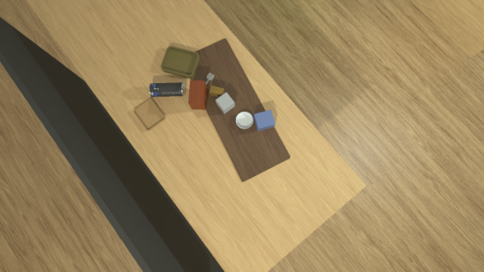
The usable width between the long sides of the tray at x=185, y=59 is 10 cm.
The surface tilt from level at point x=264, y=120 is 0°.
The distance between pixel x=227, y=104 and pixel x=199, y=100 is 11 cm.
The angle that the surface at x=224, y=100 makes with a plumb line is 90°.
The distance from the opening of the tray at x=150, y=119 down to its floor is 1 cm.
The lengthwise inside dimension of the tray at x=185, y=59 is 12 cm.
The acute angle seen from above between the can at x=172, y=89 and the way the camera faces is 89°.
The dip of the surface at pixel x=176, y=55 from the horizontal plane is 0°.
